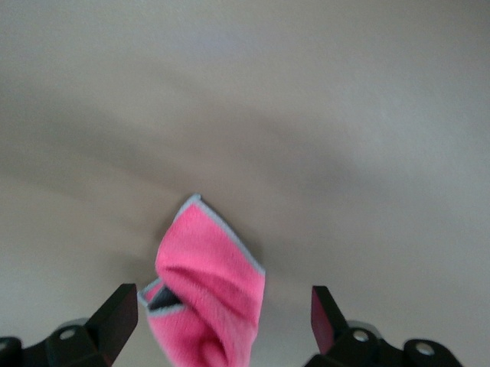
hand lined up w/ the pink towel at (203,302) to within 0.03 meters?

no

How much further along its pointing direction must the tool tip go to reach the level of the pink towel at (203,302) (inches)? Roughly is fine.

Moving straight along its axis, the tool tip reaches the level of the pink towel at (203,302) after 3 inches.

